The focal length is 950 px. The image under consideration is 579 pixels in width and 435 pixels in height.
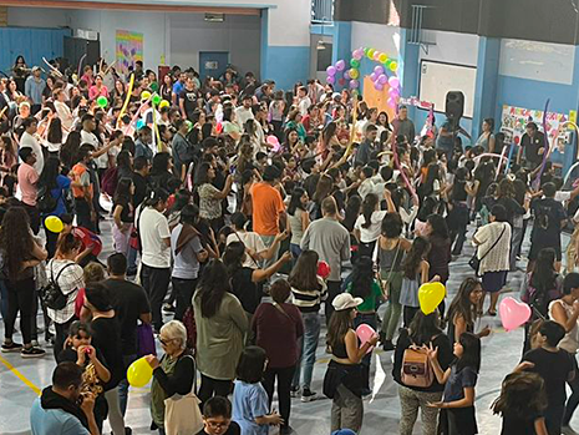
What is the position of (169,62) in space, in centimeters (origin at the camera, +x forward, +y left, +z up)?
(2764, 337, 436)

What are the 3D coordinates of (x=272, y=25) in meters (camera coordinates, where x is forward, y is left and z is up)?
(26.30, 0.45, 5.18)

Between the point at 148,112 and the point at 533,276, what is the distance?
999 cm

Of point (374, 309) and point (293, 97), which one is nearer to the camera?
point (374, 309)

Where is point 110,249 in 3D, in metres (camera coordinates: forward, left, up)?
(14.07, 2.61, -0.48)

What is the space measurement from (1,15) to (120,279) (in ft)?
81.9

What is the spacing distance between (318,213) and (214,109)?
8.97 metres

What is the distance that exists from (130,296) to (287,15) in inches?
788

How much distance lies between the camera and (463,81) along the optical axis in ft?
73.2

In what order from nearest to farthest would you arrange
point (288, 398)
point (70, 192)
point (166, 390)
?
1. point (166, 390)
2. point (288, 398)
3. point (70, 192)

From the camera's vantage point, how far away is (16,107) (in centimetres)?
1869

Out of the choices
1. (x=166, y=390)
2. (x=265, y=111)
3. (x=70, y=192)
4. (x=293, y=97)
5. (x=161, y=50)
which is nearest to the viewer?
(x=166, y=390)

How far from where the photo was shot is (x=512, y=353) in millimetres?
10548

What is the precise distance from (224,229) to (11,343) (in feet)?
8.34

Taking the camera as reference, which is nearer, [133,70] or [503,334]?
[503,334]

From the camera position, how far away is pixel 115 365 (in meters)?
7.20

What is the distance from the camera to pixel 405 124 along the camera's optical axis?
18.7m

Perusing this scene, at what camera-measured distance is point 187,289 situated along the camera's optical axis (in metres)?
9.45

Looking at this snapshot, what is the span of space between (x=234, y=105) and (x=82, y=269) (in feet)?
36.8

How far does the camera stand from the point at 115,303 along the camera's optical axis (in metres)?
7.49

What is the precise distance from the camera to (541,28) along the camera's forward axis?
66.3ft

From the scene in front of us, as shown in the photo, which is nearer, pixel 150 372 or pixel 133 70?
pixel 150 372

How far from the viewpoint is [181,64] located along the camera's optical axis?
28.0 metres
